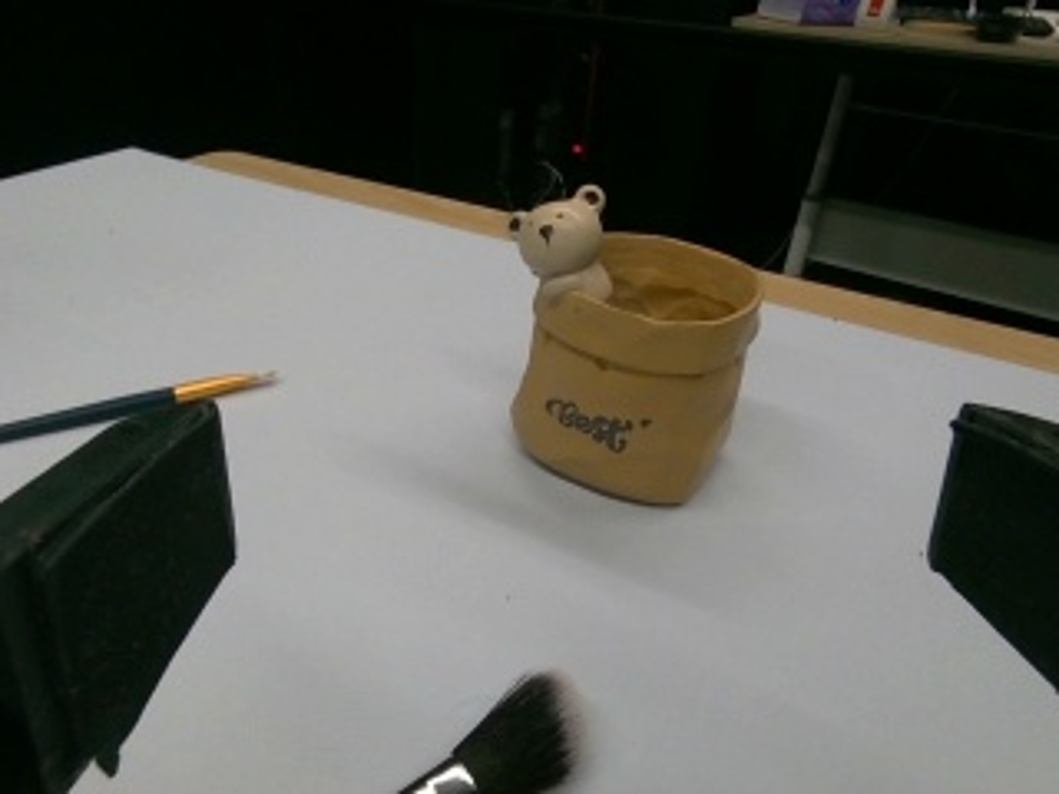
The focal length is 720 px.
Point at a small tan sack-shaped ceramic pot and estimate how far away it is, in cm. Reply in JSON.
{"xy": [630, 385], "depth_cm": 23.5}
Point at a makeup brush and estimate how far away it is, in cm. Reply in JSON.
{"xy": [514, 759], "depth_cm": 17.0}
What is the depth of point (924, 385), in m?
0.342
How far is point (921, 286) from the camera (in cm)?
154.9
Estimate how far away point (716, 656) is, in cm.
21.0
